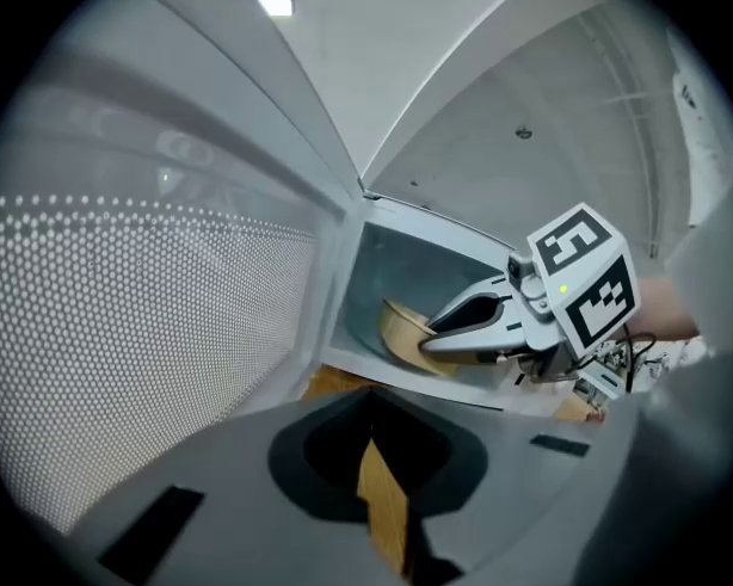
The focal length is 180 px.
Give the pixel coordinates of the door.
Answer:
[141,302]

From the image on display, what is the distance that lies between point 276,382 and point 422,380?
0.656 ft

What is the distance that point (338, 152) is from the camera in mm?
99

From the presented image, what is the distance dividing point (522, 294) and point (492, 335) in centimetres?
4.3

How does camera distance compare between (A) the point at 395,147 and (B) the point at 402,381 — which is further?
(A) the point at 395,147

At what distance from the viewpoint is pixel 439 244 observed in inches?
7.89

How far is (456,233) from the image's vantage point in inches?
7.68

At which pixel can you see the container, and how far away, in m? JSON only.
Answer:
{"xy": [402, 329], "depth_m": 0.193}

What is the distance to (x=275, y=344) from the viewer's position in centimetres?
12.6

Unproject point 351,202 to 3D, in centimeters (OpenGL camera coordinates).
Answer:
(-1.4, 8.6, -16.0)

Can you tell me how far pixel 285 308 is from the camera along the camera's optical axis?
127 millimetres

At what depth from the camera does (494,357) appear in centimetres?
13.5

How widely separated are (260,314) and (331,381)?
0.184m

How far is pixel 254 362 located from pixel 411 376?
21.3cm

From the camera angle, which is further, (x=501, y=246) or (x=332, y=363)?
(x=332, y=363)

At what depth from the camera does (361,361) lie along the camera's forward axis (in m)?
0.245

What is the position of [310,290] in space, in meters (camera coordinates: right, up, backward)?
(-0.049, 0.002, -0.156)

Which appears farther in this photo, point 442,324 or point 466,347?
point 442,324

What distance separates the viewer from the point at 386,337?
20.5 cm
